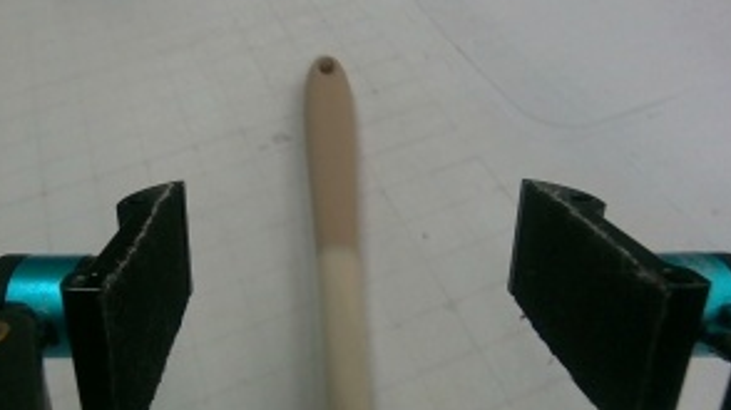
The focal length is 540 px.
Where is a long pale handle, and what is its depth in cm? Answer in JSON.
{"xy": [329, 103], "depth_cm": 25.5}
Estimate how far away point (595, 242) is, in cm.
7.9
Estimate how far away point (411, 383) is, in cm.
18.5
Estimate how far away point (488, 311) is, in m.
0.199
